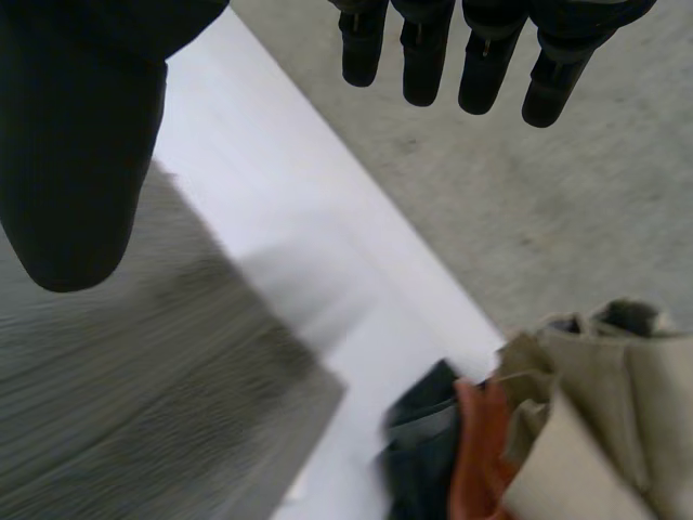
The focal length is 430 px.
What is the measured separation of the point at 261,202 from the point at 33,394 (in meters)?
0.228

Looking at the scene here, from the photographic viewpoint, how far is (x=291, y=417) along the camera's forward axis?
0.803 feet

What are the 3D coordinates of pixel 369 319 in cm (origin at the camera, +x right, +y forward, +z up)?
(2.3, 37.0, -5.4)

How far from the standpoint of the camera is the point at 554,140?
1.694 feet

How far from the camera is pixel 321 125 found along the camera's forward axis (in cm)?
60.7

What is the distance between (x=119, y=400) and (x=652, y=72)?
0.582 m

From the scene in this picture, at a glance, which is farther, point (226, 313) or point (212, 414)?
point (226, 313)

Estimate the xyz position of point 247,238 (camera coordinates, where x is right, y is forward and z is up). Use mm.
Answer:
(-70, 316, 13)

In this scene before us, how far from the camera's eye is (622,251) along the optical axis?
1.687 feet

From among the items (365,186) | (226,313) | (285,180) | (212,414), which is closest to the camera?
(212,414)

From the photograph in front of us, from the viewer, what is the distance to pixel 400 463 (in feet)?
0.777

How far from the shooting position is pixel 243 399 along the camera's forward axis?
0.229m

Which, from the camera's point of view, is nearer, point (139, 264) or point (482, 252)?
point (139, 264)

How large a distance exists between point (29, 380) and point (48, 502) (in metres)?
0.046

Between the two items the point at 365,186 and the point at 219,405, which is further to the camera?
the point at 365,186

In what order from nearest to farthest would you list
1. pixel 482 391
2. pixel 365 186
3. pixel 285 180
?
pixel 482 391 < pixel 285 180 < pixel 365 186

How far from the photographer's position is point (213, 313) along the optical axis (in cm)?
25.0

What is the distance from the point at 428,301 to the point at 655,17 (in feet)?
1.275

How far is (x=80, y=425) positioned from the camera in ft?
0.552

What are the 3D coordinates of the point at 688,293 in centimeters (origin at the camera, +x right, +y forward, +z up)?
(40.6, 49.6, -4.3)

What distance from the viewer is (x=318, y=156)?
1.719 feet

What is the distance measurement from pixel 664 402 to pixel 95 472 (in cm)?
21.7

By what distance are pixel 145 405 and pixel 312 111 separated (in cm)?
51.1
